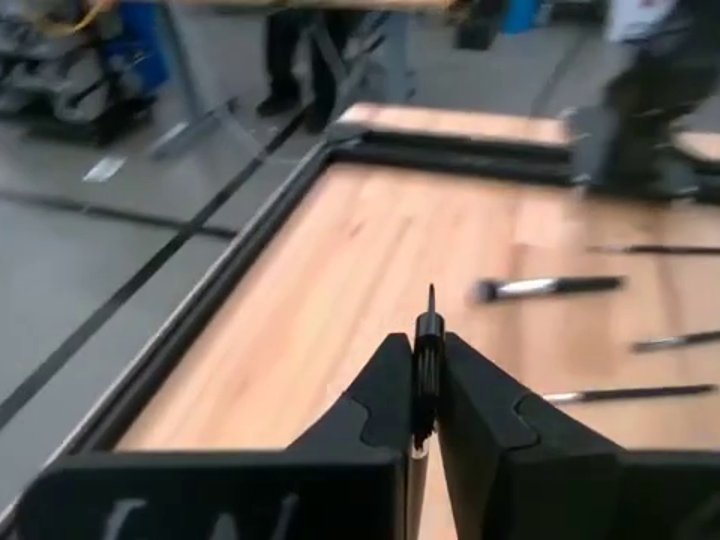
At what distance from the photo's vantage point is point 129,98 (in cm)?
275.7

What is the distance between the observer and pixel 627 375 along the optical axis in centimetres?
36.2

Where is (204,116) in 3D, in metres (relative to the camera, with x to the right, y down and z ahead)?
(-0.860, -0.853, 2.733)

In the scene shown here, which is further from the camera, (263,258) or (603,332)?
(263,258)

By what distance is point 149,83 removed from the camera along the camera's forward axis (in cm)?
297.5

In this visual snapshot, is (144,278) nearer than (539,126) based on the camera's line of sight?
No

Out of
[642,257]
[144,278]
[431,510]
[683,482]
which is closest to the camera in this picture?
[683,482]

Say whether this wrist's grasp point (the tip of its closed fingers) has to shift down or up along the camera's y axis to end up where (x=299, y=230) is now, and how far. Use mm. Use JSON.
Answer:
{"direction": "up", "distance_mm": 64}

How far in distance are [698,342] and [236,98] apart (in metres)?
3.01

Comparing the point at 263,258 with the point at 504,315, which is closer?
the point at 504,315

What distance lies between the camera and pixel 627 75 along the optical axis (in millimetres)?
471

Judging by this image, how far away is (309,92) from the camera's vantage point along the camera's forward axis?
104.06 inches

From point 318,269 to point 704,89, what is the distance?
1.322 ft

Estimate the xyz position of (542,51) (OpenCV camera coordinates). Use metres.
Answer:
(1.199, -1.435, 3.145)

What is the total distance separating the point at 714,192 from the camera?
0.51 m

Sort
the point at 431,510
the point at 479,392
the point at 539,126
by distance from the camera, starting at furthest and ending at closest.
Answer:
the point at 539,126, the point at 431,510, the point at 479,392

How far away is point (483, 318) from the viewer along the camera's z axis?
1.372 ft

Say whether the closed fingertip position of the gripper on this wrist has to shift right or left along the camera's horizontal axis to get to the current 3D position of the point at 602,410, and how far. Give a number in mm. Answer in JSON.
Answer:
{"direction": "right", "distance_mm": 161}

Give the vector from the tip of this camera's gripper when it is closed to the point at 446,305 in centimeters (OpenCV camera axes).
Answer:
(6.3, 1.2, 32.6)

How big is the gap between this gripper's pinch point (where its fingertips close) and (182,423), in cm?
30.8

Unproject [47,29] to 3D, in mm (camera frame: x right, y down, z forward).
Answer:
(-1403, -1081, 2227)

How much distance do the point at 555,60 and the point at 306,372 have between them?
3.24 m

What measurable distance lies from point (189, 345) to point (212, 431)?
0.09m

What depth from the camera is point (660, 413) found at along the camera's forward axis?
0.34 metres

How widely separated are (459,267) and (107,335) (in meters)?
1.47

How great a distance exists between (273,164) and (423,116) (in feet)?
5.79

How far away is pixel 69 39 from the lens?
7.732 ft
